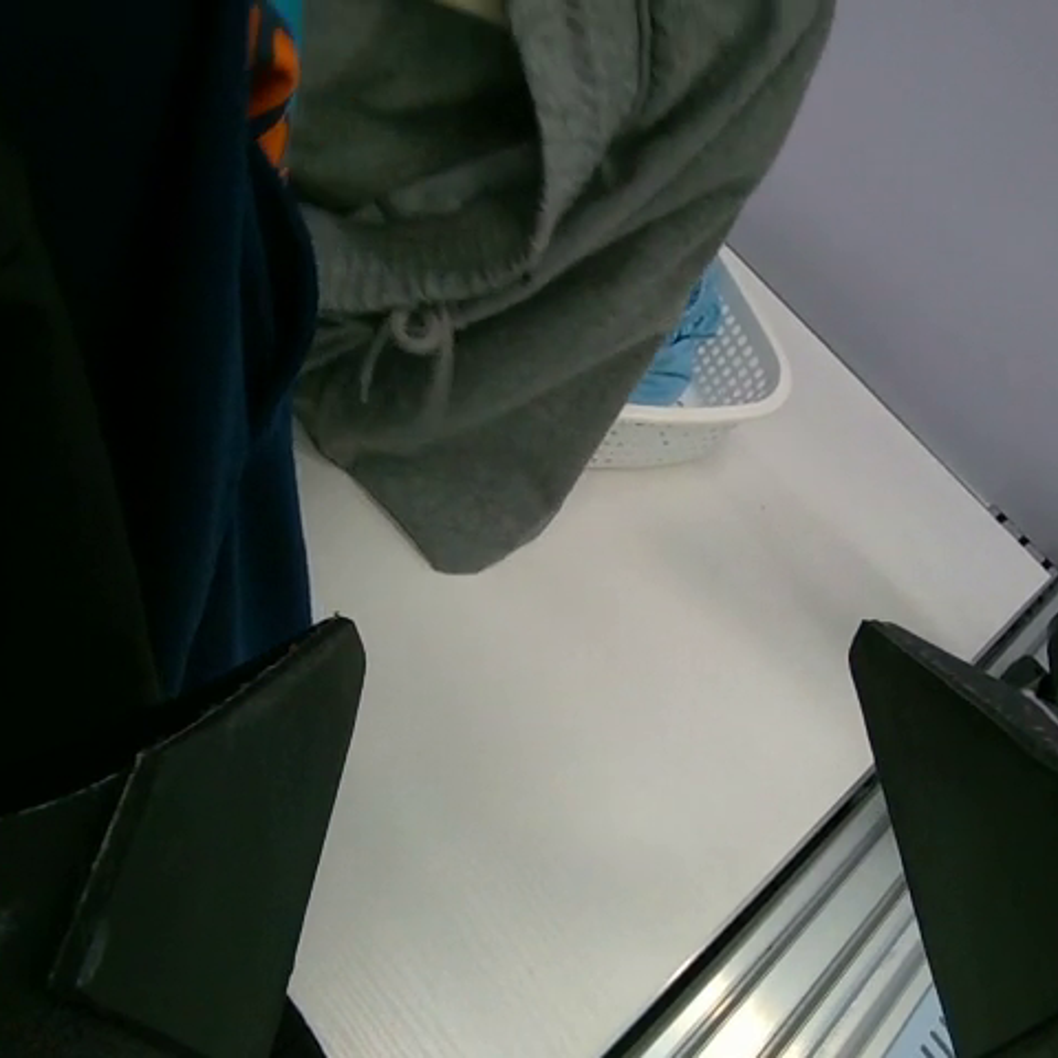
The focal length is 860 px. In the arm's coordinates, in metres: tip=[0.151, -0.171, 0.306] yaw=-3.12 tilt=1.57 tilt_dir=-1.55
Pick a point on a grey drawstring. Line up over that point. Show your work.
Grey drawstring: pixel (413, 331)
Where the gripper would land: (334, 999)
Error right in the picture ≈ -0.042 m (as if seen from straight overhead; perspective puts the point's pixel right of the landing spot)
Error up in the picture ≈ 0.227 m
Picture right, in the arm's axes = (cos(yaw), sin(yaw)) = (cos(-3.12), sin(-3.12)) = (-1.000, -0.022)
Picture up, in the arm's axes = (-sin(yaw), cos(yaw)) = (0.022, -1.000)
Move = error right × picture right + error up × picture up = -0.042 × (-1.000, -0.022) + 0.227 × (0.022, -1.000) = (0.047, -0.226) m
Target = tip + move = (0.151, -0.171) + (0.047, -0.226) = (0.198, -0.397) m
Distance to move = √(0.047² + (-0.226)²) = 0.231 m
Lined up to begin with (within 0.02 m)? 0.231 ≥ 0.02, so no
